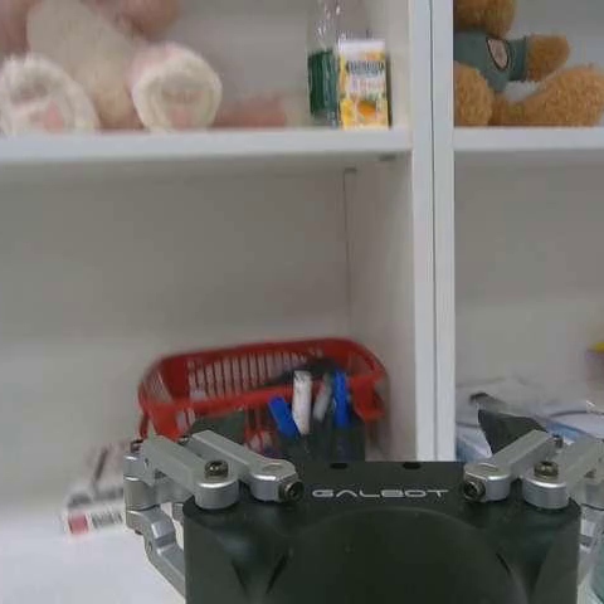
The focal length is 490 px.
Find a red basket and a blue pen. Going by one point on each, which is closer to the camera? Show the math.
Red basket: pixel (189, 386), depth ≈ 61.3 cm
Blue pen: pixel (278, 408), depth ≈ 38.8 cm
Depths: 38.8 < 61.3
Answer: blue pen
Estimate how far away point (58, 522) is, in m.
0.47
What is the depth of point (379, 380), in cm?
55.6
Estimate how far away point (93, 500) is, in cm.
46.6
